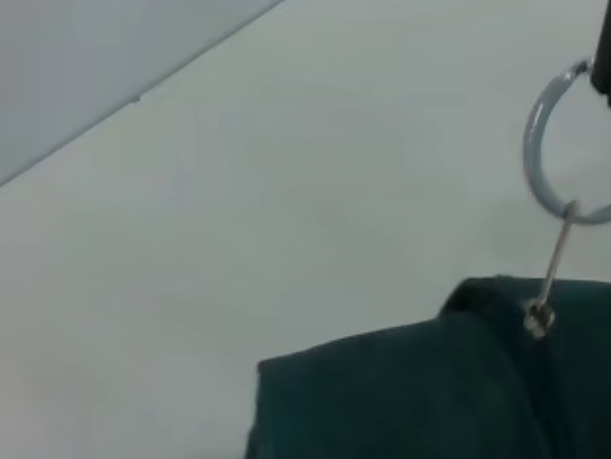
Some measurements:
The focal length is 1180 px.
[request] What depth does the camera see the surface at 248,160 at?
[reply] about 487 mm
[request] How far from the camera would you say the surface at 539,53 is?
[reply] about 531 mm
[request] Depth to the surface at 199,14, please.
[reply] about 509 mm
[request] Tell me how far into the scene the surface at 497,141 sits, measured from the camera.
[reply] about 497 mm
[request] Could you estimate how far the surface at 569,195 is from the camera?
[reply] about 479 mm
